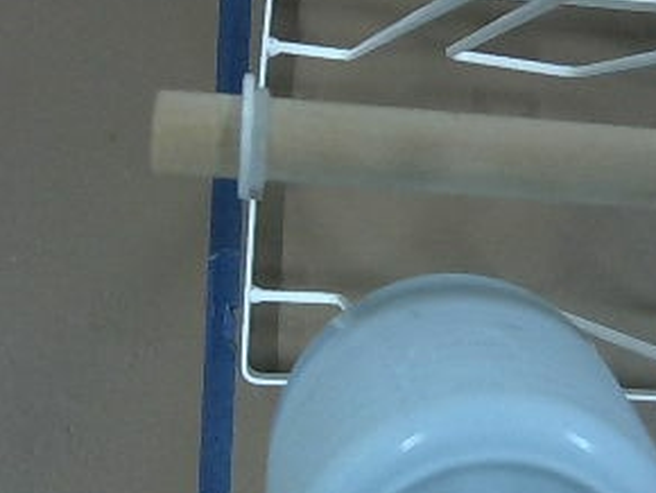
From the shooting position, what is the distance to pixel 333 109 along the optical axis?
16.6 centimetres

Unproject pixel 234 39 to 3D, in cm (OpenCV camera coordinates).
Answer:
(-3.0, -6.7, 33.6)

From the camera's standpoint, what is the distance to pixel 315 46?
0.33m

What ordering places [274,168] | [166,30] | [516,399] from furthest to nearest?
1. [166,30]
2. [274,168]
3. [516,399]

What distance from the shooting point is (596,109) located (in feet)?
1.12

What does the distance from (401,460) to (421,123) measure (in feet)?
0.19

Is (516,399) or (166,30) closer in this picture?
(516,399)

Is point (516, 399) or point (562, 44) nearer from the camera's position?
point (516, 399)

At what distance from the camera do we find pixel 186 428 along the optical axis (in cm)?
34.0

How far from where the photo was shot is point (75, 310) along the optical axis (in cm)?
33.7

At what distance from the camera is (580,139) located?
0.17 metres

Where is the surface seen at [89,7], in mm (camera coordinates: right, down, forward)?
(-75, -76, 335)

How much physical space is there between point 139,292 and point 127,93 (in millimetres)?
63

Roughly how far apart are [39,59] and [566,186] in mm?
217

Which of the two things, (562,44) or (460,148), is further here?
(562,44)

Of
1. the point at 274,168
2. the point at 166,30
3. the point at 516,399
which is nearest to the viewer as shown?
the point at 516,399

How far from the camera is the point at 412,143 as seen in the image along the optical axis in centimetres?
16.5

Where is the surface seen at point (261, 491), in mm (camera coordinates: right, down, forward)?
(-21, 78, 340)

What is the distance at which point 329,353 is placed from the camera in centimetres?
17.5

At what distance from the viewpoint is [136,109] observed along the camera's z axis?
336 millimetres

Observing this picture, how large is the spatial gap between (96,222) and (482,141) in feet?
0.65

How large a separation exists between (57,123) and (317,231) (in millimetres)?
89

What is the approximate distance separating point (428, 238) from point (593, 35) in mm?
88
